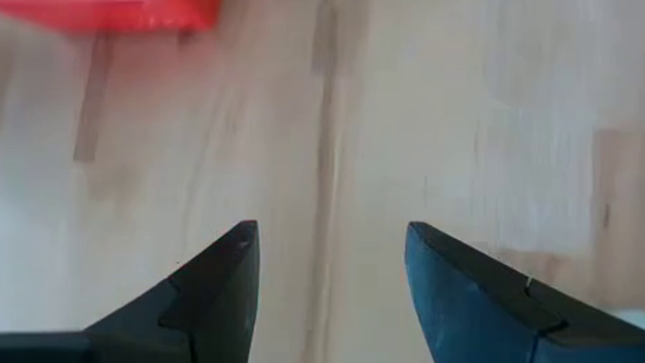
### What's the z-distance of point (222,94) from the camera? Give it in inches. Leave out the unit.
7.7

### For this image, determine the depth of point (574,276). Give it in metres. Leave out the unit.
0.167

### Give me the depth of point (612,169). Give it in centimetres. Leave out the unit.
17.0

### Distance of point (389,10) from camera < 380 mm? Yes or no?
yes

